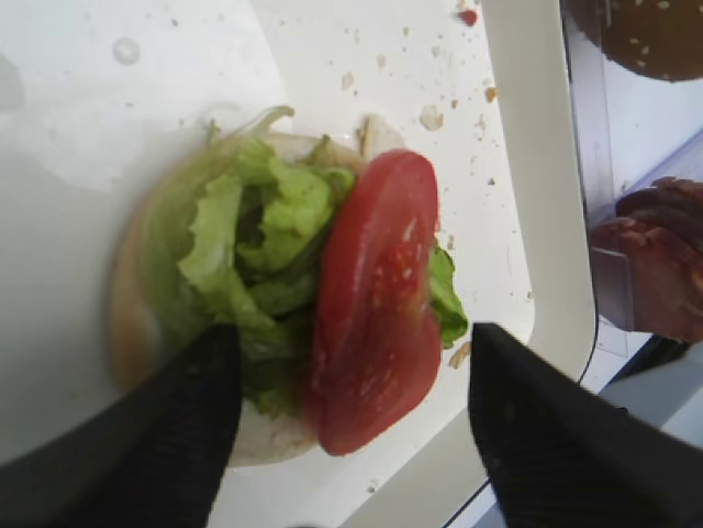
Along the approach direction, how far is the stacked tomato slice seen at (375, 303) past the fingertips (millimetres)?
9mm
